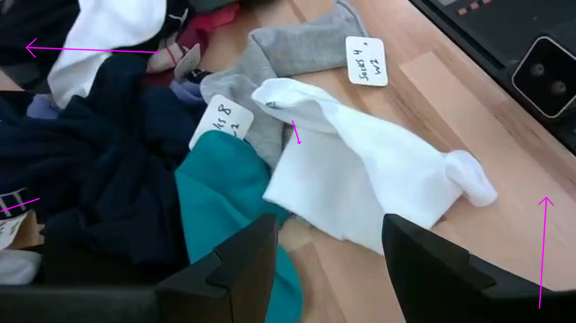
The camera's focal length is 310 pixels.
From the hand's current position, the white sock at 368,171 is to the right.
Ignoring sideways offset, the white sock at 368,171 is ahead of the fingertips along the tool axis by 0.073m.
